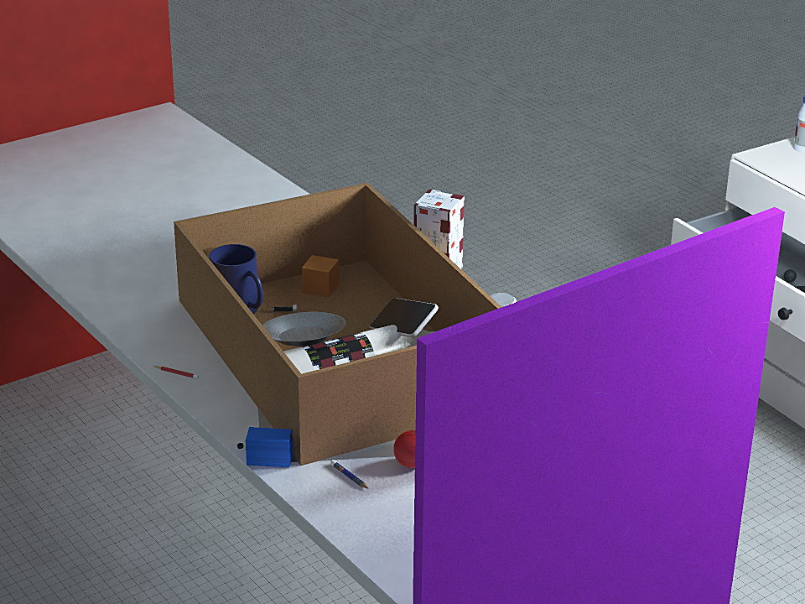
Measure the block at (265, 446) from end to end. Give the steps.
Actual span ≈ 7.5 cm
Endpoints: (246, 445), (292, 448)
Span in the image = √((292 − 246)² + (448 − 445)²) = 46 px
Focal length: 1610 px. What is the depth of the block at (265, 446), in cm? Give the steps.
Distance = focal length × actual span / span in the image = 1610 × 7.5 / 46 = 262.5 cm
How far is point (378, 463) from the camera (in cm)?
263.7
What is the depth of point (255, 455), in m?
2.616
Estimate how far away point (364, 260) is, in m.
3.236
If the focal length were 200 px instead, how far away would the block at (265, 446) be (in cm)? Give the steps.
Distance = focal length × actual span / span in the image = 200 × 7.5 / 46 = 32.6 cm
